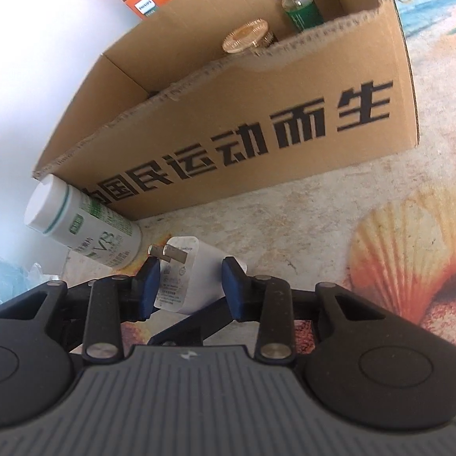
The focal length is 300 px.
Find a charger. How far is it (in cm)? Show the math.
Pixel: (185, 278)
Edges: (181, 313), (191, 236)
Apparent size = √((191 − 181)² + (313 − 236)²) = 78 px
Real size ≈ 3.8 cm
Distance = focal length × real size / apparent size = 300 × 3.8 / 78 = 14.6 cm
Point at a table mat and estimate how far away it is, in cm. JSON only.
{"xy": [401, 254], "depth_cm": 13.3}
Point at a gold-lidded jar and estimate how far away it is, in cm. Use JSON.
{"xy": [246, 37], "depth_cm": 26.7}
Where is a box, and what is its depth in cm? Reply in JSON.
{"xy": [263, 120], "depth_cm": 15.8}
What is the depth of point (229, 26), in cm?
30.8
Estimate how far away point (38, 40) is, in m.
0.919
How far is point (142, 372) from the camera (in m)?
0.050
